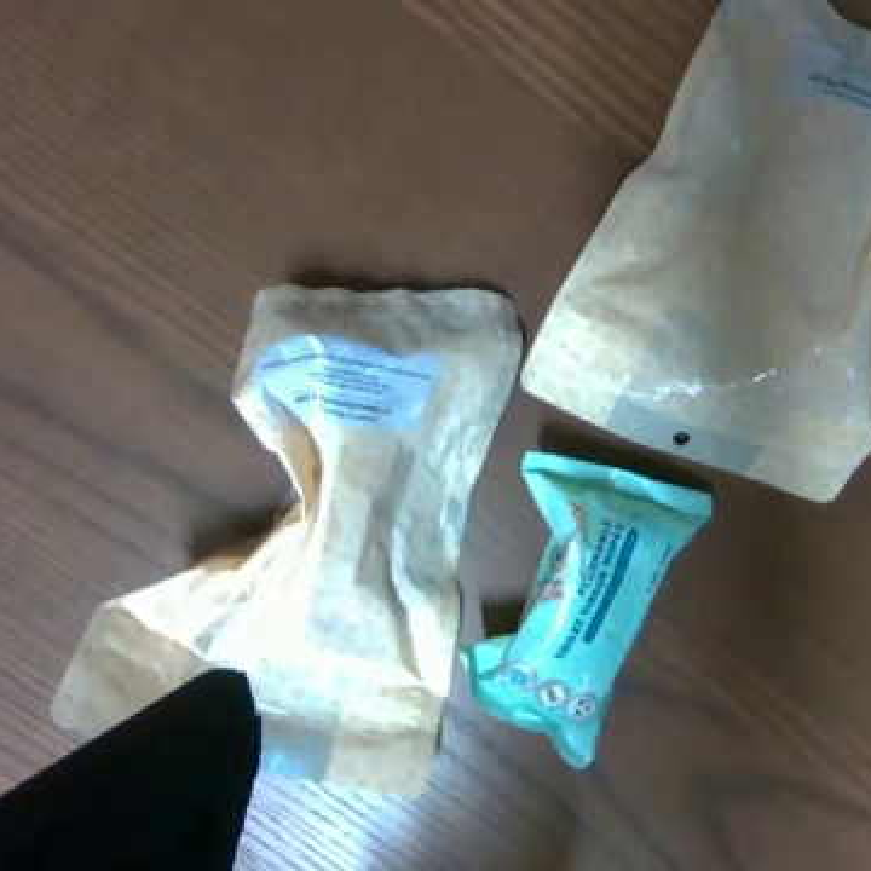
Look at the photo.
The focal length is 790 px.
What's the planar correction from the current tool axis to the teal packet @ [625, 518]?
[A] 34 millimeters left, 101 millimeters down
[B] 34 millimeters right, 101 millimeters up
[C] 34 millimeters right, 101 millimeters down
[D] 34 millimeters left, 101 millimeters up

[C] 34 millimeters right, 101 millimeters down

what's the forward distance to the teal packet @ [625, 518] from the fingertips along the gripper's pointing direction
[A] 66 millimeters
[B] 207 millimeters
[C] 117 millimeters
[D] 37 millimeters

[B] 207 millimeters

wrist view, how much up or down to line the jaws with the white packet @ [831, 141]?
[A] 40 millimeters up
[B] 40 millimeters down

[A] 40 millimeters up

